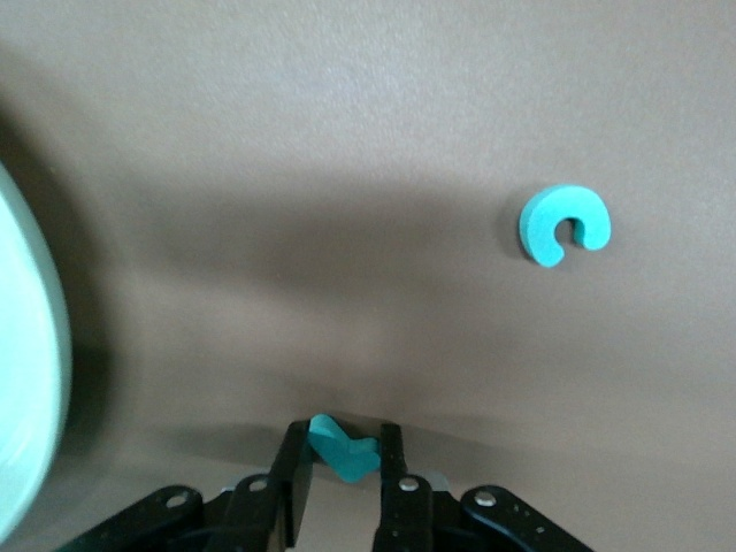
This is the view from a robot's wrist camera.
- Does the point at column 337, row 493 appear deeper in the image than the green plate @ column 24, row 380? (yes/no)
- Yes.
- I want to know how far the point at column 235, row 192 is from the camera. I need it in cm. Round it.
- 13 cm.
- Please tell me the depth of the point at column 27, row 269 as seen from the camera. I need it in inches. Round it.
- 4 in.
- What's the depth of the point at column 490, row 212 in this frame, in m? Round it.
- 0.14 m.
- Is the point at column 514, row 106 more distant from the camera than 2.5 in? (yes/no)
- Yes.
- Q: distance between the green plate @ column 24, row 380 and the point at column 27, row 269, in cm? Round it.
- 5 cm.
